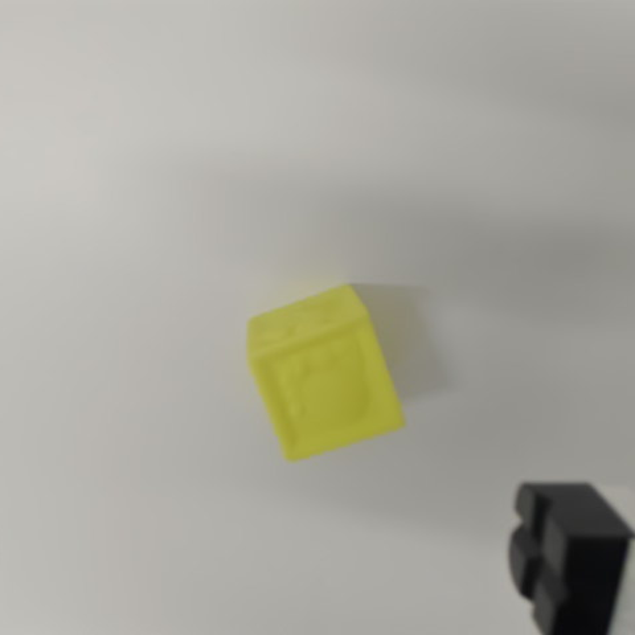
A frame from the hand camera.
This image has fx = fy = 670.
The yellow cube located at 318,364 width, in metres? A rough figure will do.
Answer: 0.05 metres.
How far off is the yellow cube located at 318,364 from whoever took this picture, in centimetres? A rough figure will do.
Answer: 28 centimetres.
